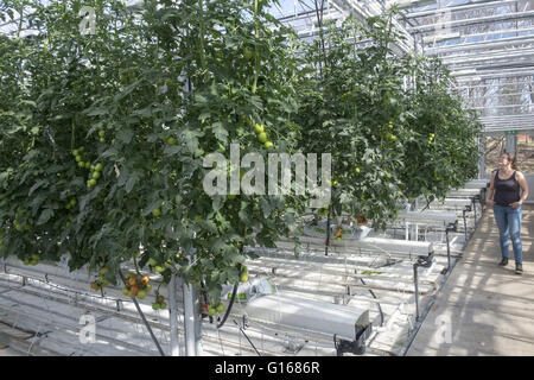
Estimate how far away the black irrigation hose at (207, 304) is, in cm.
180.1
